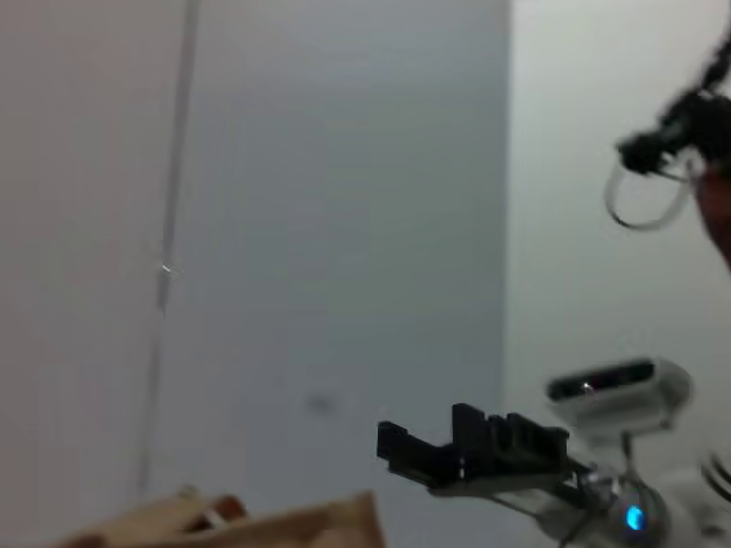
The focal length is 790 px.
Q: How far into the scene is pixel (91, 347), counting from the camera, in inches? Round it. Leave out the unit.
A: 33
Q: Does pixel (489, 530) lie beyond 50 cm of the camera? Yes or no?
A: Yes.
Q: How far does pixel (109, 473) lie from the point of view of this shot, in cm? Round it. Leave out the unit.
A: 88
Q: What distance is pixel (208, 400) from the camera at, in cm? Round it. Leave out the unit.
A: 93
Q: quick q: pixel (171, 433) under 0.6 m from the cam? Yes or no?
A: No.
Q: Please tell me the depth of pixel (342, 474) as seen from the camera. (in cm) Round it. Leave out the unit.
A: 88
